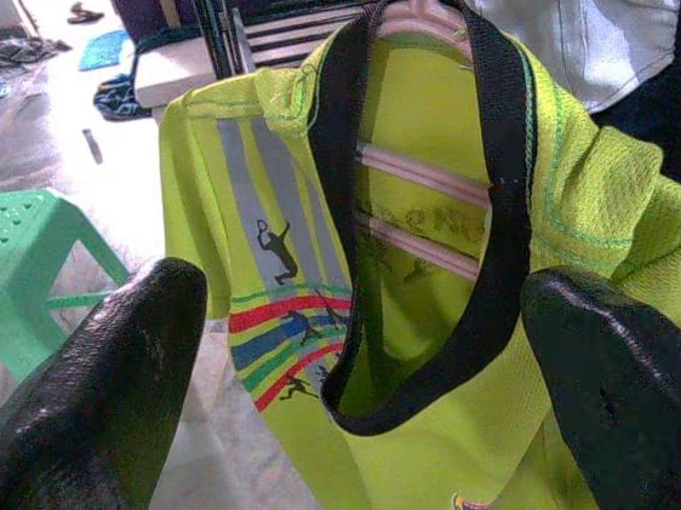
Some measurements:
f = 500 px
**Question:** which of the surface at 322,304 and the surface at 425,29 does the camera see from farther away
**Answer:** the surface at 322,304

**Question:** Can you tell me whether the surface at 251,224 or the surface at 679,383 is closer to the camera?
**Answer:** the surface at 679,383

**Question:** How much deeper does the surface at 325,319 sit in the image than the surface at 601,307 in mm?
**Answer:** 241 mm

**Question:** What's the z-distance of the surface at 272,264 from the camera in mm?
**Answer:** 306 mm

